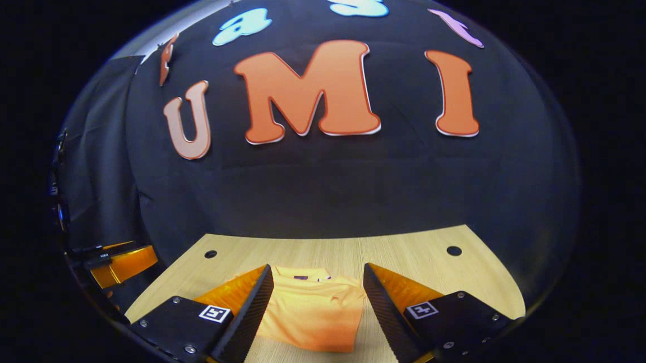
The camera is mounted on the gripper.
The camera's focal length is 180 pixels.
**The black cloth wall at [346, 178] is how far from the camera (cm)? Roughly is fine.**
It's roughly 48 cm from the lens.

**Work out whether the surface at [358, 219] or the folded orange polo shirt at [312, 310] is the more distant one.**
The farther one is the surface at [358, 219].

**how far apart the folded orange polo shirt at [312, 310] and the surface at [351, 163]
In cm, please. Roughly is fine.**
It's about 41 cm.

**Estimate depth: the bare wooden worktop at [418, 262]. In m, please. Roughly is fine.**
It's 0.41 m away.

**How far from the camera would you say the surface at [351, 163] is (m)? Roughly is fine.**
Its depth is about 0.46 m.

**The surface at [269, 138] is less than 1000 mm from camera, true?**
Yes

